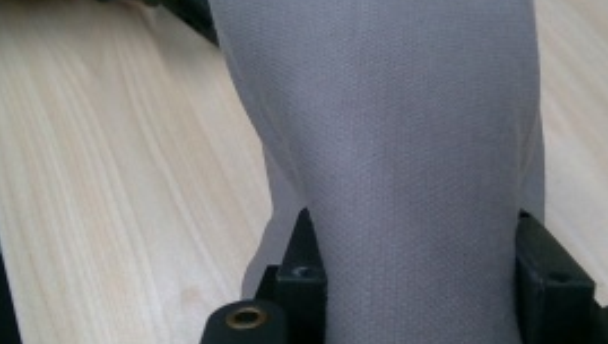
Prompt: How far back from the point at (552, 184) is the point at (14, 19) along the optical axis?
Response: I'd say 11.2 cm.

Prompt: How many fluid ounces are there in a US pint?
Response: 16 fluid ounces

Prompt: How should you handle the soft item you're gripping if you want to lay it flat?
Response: Lower it slowly, then spread out the folds

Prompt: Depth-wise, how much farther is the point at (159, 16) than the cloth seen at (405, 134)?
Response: Just about 22.9 cm.

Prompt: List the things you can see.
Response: Grey fabric, black gripper jaws, light wood-grain surface, dark object at the top

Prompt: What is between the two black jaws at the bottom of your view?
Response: Grey woven fabric

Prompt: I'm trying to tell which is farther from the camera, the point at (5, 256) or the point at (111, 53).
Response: The point at (111, 53), I'd say.

